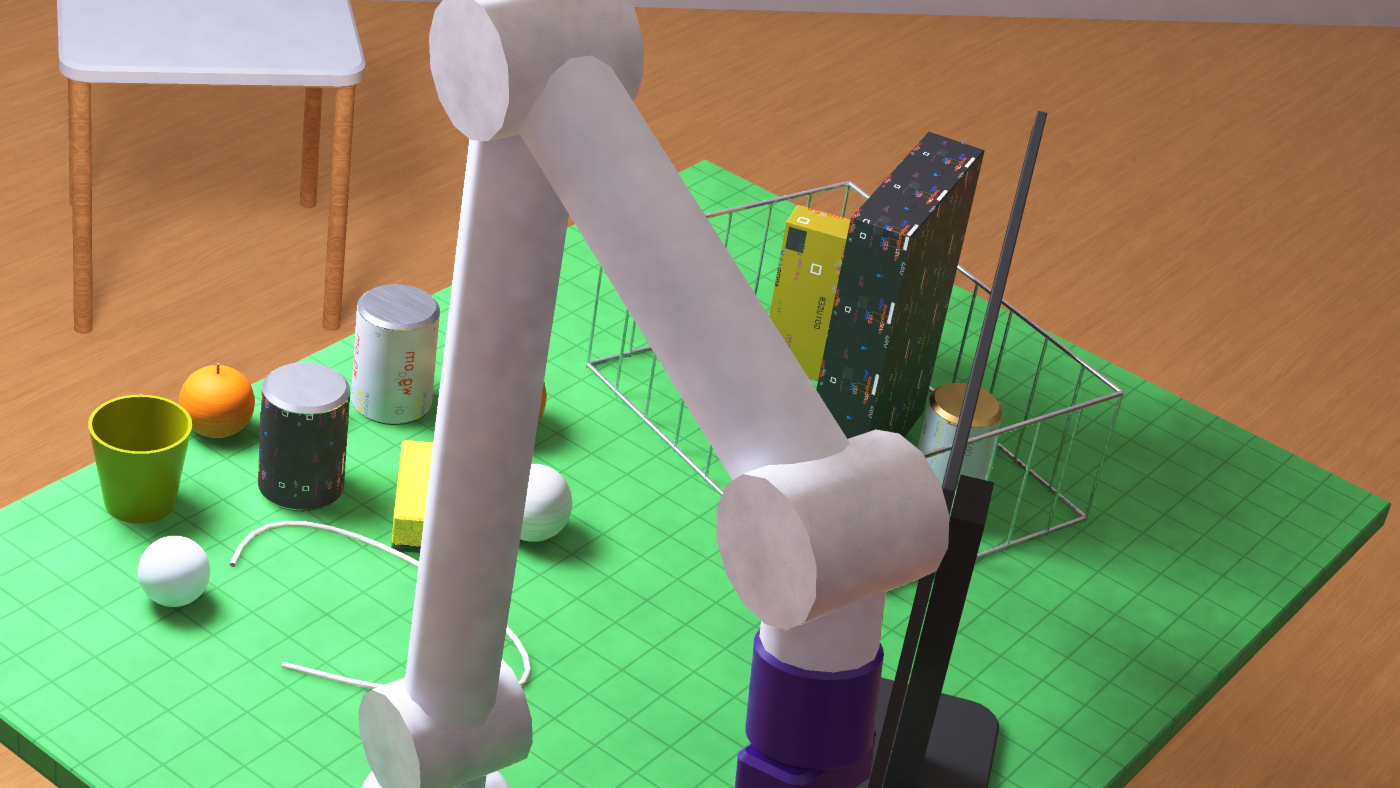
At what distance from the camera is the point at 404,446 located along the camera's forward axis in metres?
2.054

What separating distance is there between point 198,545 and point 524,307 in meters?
0.576

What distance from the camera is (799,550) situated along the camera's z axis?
121.2cm

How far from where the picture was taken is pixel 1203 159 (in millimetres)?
4637

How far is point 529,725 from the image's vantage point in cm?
166.2

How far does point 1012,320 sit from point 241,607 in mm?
917

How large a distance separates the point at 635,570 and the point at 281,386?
13.32 inches

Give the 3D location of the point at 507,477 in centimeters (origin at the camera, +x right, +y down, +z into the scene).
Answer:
(-12.3, 5.3, 150.5)

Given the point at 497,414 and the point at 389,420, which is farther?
the point at 389,420

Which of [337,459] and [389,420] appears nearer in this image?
[337,459]

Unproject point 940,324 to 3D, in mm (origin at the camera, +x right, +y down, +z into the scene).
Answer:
(226, -65, 2208)

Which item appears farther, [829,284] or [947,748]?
[829,284]

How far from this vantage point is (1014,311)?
217.8cm

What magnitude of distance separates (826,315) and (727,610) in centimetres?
38.6

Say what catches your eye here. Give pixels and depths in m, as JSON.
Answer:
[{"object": "ball", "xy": [174, 571], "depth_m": 1.859}, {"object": "cup", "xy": [140, 455], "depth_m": 1.921}]

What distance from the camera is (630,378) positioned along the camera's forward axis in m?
2.258

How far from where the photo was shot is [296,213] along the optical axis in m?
3.990

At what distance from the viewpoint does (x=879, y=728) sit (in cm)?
187.6
